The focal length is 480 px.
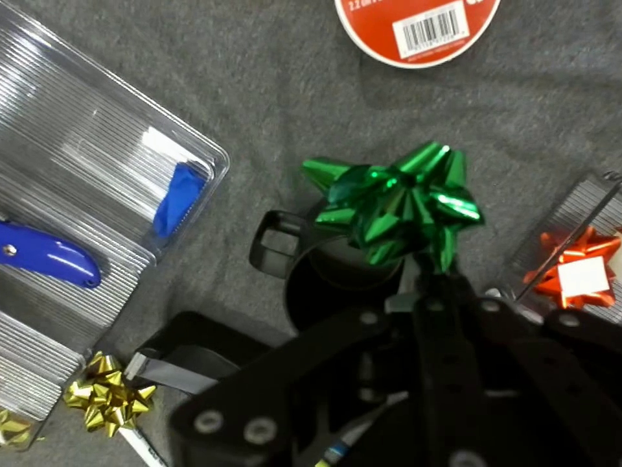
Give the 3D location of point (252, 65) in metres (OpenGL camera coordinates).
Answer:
(-0.039, 0.112, -0.324)

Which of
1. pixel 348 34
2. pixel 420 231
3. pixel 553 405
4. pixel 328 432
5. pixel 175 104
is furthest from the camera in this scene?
pixel 175 104

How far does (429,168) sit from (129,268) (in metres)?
0.27

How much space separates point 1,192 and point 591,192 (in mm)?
417

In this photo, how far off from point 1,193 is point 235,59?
0.19m

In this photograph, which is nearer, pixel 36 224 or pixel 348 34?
pixel 348 34

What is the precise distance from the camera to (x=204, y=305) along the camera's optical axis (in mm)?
397

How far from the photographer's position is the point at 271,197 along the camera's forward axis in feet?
1.17

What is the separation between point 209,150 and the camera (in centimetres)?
34.8

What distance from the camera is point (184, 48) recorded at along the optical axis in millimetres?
325

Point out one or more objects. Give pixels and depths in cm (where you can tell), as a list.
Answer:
- shiny green bow [398, 202]: 14.4 cm
- clear divided tray [569, 211]
- larger clear ribbed tray [47, 139]

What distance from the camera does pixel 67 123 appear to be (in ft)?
1.15

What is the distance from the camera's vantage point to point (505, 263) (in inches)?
14.12

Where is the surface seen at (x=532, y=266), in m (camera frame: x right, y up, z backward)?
(0.167, -0.025, -0.346)

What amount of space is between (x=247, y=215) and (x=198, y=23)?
13.4 cm

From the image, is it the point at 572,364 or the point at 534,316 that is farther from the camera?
the point at 534,316

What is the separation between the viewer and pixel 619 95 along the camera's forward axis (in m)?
0.30

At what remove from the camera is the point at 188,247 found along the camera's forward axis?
14.85 inches
